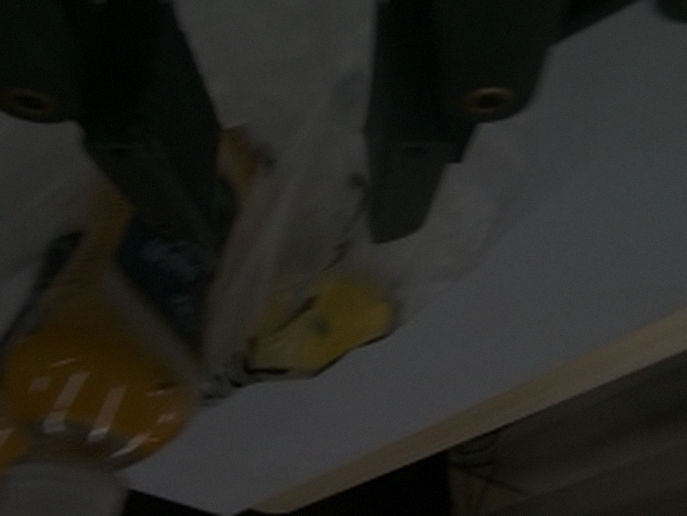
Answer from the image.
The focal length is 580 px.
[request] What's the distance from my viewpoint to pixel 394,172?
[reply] ~81 mm
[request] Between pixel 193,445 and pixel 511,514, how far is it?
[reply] ~1494 mm
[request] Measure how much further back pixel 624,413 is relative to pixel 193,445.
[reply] ~1269 mm
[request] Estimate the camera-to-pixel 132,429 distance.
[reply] ~174 mm
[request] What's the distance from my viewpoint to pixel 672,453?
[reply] ~1393 mm
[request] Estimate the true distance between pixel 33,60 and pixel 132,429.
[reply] ~138 mm
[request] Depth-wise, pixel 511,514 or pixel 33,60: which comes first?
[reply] Pixel 33,60
